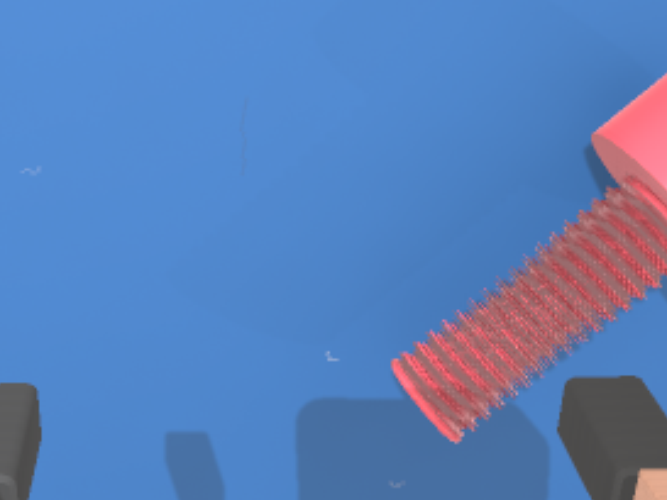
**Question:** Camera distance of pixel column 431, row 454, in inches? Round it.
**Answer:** 9 in.

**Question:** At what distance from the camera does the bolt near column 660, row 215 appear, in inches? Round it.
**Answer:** 8 in.

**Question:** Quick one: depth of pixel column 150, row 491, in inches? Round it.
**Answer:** 9 in.

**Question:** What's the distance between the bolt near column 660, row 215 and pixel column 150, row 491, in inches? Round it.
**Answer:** 4 in.

